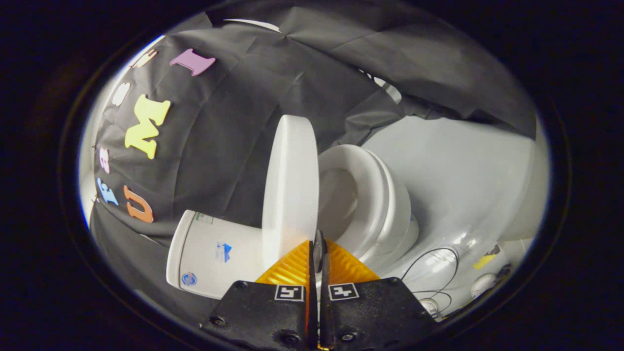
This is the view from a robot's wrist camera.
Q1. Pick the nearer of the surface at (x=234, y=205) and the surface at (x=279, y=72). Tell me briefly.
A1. Pretty sure it's the surface at (x=279, y=72).

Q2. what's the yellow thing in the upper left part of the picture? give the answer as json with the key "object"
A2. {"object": "letter m"}

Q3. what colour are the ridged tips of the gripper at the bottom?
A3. they're yellow-orange.

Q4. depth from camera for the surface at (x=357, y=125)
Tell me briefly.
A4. 79 centimetres from the camera.

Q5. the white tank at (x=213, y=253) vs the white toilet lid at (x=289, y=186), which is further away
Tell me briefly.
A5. It would be the white tank.

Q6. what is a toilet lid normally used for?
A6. it's used to cover the toilet bowl when it's not in use.

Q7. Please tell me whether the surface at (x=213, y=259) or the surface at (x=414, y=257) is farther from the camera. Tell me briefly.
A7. I'd go with the surface at (x=414, y=257).

